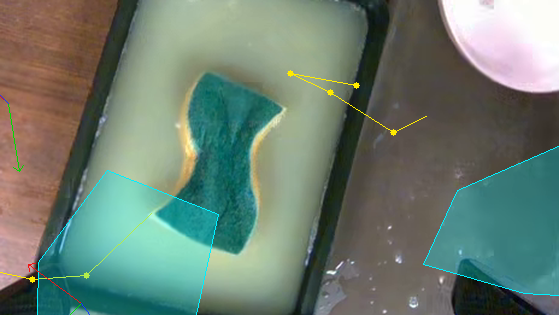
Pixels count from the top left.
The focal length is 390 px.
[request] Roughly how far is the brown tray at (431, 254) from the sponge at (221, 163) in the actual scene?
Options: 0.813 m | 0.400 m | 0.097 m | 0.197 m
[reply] 0.197 m
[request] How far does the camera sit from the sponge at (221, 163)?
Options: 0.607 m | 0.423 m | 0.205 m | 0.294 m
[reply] 0.294 m
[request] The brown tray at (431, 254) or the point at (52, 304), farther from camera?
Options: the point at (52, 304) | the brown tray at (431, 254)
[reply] the brown tray at (431, 254)
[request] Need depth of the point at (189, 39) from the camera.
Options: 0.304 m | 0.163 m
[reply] 0.304 m
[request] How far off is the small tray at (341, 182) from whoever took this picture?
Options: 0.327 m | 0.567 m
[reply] 0.327 m
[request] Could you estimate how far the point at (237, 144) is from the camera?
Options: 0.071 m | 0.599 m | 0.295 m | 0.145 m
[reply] 0.295 m
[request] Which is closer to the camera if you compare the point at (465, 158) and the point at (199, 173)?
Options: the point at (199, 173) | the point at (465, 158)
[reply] the point at (199, 173)
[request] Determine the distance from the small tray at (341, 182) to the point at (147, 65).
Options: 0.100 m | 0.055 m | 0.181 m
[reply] 0.181 m
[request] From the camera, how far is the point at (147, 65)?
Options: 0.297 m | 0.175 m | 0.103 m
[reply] 0.297 m
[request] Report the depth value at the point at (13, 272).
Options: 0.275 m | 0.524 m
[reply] 0.275 m
